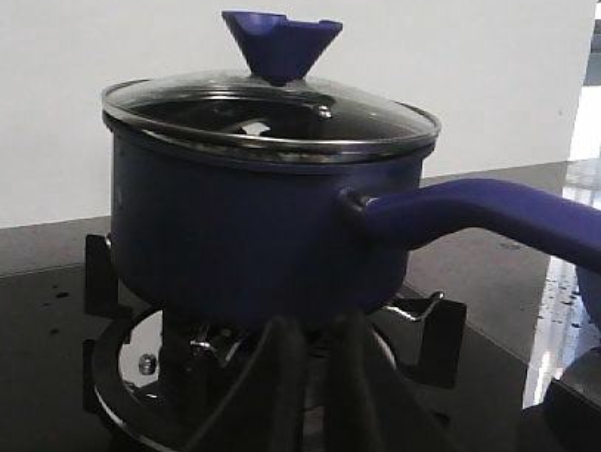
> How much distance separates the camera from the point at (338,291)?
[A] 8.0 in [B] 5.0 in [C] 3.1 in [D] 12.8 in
[D] 12.8 in
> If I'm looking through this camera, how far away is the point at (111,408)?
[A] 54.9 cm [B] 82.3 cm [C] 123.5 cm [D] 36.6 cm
[D] 36.6 cm
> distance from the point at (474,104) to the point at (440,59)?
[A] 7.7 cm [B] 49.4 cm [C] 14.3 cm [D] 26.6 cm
[A] 7.7 cm
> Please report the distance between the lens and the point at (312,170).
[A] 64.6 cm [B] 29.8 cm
[B] 29.8 cm
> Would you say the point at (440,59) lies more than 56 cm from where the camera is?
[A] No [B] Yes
[B] Yes
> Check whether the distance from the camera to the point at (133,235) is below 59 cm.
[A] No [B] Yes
[B] Yes
